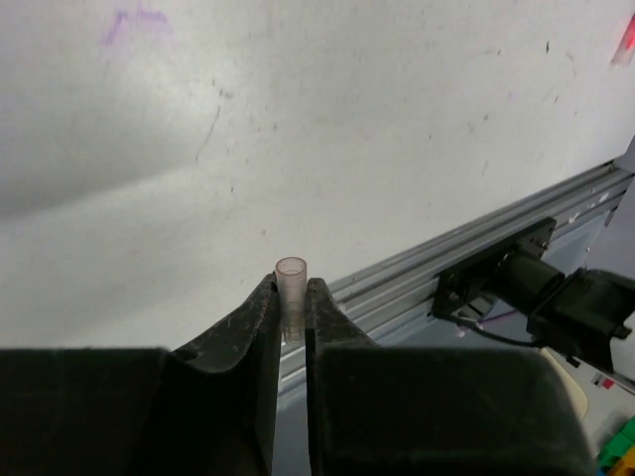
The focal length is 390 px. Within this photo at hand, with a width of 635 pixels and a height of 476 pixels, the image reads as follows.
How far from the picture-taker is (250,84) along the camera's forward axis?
191 mm

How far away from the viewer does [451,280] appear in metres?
0.41

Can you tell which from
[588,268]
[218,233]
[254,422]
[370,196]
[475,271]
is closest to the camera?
[254,422]

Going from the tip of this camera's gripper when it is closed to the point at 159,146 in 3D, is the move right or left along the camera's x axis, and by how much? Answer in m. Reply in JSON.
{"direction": "left", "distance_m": 0.066}

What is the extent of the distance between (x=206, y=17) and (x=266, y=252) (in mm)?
136

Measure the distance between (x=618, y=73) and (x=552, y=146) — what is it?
10.0 centimetres

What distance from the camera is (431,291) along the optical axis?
1.363 ft

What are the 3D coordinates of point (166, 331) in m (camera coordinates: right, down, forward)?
(-0.089, 0.056, 0.241)

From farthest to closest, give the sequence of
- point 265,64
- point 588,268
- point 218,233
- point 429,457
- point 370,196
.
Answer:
point 588,268, point 370,196, point 218,233, point 265,64, point 429,457

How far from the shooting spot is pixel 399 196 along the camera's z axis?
11.80 inches

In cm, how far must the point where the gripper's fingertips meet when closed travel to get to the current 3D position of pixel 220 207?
8.9

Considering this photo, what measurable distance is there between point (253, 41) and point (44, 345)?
187 millimetres

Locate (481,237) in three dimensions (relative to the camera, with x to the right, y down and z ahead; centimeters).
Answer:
(18.7, -0.5, 42.2)

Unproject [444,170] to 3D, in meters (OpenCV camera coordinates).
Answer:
(0.108, -0.058, 0.314)

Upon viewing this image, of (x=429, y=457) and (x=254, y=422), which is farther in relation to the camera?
(x=254, y=422)

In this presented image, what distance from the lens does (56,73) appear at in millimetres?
147

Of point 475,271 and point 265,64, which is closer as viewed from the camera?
point 265,64

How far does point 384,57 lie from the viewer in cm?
22.6

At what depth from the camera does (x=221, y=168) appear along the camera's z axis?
0.21 meters

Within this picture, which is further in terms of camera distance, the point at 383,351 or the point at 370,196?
the point at 370,196

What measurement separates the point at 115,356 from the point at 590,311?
16.75 inches

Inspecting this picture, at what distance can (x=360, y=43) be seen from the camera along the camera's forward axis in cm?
21.3

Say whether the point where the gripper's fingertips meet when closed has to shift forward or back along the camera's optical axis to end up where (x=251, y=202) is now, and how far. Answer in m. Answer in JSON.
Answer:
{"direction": "forward", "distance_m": 0.078}

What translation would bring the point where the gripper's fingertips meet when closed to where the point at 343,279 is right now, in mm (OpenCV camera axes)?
(33, 13, 166)

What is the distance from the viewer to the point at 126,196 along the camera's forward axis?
0.19 m

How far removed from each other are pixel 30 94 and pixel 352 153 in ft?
0.56

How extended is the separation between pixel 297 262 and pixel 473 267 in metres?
0.34
